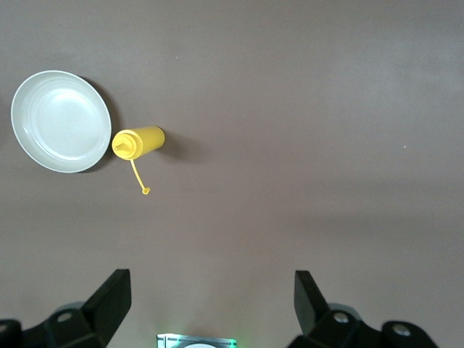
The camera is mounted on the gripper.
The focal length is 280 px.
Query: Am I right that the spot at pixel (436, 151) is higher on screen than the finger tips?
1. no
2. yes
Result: 2
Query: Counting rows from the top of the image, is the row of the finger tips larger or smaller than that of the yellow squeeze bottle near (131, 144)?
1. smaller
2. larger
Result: 2
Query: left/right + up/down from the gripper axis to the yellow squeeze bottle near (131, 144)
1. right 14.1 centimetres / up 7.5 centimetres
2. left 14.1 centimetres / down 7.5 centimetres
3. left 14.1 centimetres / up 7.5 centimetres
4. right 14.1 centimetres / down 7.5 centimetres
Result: 3
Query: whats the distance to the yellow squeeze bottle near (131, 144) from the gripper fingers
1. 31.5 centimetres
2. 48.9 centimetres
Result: 1
